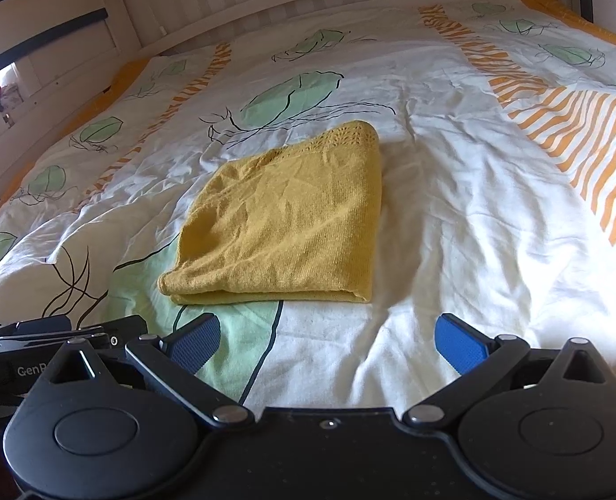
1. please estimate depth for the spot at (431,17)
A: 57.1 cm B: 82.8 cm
B
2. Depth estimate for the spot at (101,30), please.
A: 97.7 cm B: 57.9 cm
A
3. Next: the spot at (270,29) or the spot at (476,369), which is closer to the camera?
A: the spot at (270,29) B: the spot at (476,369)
B
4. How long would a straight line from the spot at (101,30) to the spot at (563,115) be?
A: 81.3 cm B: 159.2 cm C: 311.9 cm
B
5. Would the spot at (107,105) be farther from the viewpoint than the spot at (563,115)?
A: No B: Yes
B
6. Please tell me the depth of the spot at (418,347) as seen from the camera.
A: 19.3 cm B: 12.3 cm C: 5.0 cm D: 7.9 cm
A
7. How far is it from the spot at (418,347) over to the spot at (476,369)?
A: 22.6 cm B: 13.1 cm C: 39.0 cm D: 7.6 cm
B
